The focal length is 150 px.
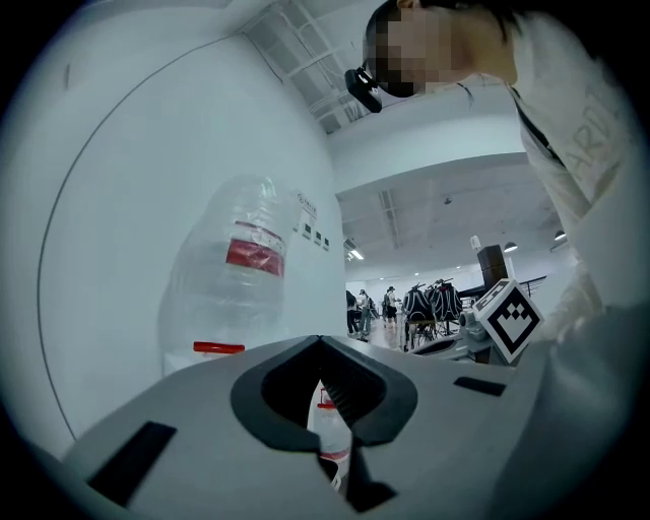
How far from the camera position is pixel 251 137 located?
61.0cm

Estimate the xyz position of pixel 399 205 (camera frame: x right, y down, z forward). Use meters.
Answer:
(1.901, -1.373, 3.525)

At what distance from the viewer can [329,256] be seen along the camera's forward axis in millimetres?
1274

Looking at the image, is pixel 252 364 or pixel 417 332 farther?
pixel 417 332

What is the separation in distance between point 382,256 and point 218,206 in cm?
597.2

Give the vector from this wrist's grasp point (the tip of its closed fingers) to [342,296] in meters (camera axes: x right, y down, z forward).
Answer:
(0.167, 0.293, 1.318)

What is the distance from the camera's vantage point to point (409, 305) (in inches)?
87.87

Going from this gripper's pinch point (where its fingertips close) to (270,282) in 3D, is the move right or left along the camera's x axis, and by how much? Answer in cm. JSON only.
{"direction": "left", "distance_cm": 14.0}

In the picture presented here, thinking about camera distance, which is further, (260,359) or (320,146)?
(320,146)

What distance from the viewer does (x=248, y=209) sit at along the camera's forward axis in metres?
0.348

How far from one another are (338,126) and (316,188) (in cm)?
160.2

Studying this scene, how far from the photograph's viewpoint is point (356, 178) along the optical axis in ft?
5.302

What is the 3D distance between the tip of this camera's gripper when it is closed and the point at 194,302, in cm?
33.6

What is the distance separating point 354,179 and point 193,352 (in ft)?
6.243

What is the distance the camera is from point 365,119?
1717 mm

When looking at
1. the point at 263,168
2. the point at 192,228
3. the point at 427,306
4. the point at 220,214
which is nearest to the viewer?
the point at 220,214

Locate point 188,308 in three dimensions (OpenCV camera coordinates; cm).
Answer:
(-30.4, 10.8, 26.7)

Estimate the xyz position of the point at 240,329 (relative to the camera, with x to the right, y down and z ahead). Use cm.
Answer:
(-18.3, 15.2, 29.1)

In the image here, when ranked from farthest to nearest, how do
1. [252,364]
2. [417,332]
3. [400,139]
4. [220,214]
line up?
[417,332], [400,139], [220,214], [252,364]

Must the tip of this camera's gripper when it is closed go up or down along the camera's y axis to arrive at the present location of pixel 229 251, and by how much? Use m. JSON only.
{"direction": "up", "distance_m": 0.072}

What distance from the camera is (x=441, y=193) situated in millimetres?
2931

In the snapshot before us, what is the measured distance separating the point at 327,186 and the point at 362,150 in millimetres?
790

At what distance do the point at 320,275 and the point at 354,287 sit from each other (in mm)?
5130

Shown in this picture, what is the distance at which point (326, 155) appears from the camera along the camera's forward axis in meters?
1.562

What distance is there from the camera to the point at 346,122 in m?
1.780

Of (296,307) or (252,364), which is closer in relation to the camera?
(252,364)

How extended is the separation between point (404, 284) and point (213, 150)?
19.404ft
